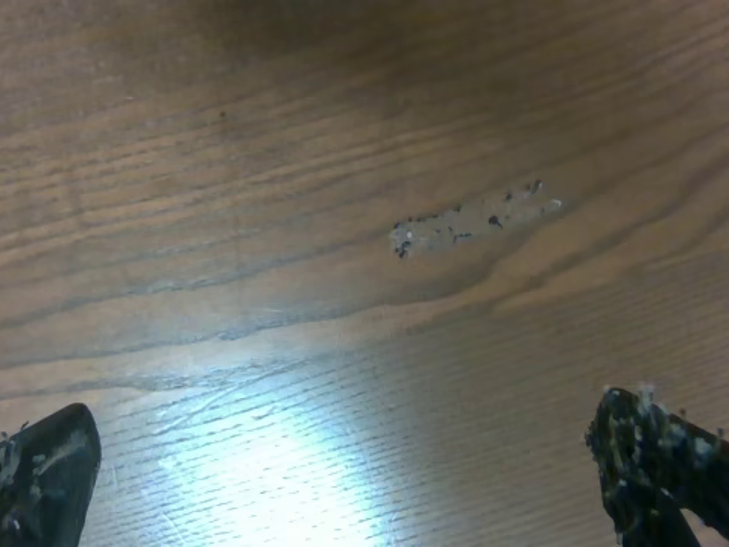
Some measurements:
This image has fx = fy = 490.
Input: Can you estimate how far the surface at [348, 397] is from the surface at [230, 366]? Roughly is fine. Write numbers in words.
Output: Fifty-eight millimetres
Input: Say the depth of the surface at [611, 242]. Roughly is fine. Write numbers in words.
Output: Two hundred forty-three millimetres
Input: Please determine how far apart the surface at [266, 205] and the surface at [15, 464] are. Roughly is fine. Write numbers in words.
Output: One hundred fifty-eight millimetres
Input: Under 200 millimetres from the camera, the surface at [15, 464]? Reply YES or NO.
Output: YES
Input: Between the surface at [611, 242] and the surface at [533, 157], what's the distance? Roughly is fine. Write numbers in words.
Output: Fifty-seven millimetres
